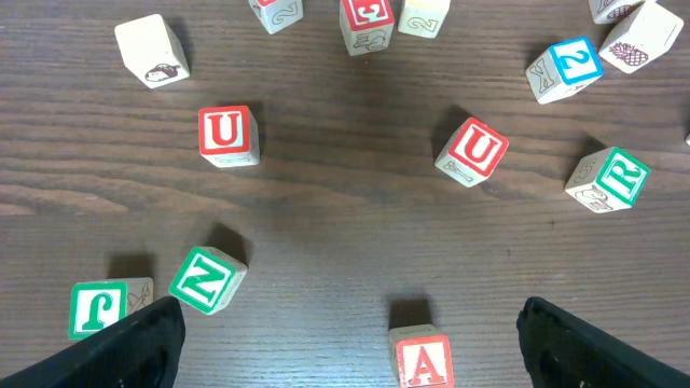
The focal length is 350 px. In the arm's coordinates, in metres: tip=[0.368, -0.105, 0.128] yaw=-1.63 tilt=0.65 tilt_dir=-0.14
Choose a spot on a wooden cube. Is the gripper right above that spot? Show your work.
Wooden cube: at (229, 128)
Going straight down, the gripper lands at: (332, 286)
Error right in the picture ≈ -0.065 m
Error up in the picture ≈ 0.094 m
Picture right, in the arm's axes = (cos(yaw), sin(yaw)) = (cos(-1.63), sin(-1.63)) = (-0.059, -0.998)
Picture up, in the arm's axes = (-sin(yaw), cos(yaw)) = (0.998, -0.059)
Move = error right × picture right + error up × picture up = -0.065 × (-0.059, -0.998) + 0.094 × (0.998, -0.059) = (0.098, 0.059) m
Target = tip + move = (0.368, -0.105) + (0.098, 0.059) = (0.466, -0.046) m
Length of the move = √(0.098² + 0.059²) = 0.114 m
Lined up (within 0.02 m)? 0.114 ≥ 0.02, so no
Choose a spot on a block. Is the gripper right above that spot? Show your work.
Block: at (154, 59)
Going straight down, the gripper lands at: (332, 286)
Error right in the picture ≈ -0.114 m
Error up in the picture ≈ 0.139 m
Picture right, in the arm's axes = (cos(yaw), sin(yaw)) = (cos(-1.63), sin(-1.63)) = (-0.059, -0.998)
Picture up, in the arm's axes = (-sin(yaw), cos(yaw)) = (0.998, -0.059)
Move = error right × picture right + error up × picture up = -0.114 × (-0.059, -0.998) + 0.139 × (0.998, -0.059) = (0.145, 0.106) m
Target = tip + move = (0.368, -0.105) + (0.145, 0.106) = (0.513, 0.001) m
Length of the move = √(0.145² + 0.106²) = 0.180 m
Lined up (within 0.02 m)? 0.180 ≥ 0.02, so no
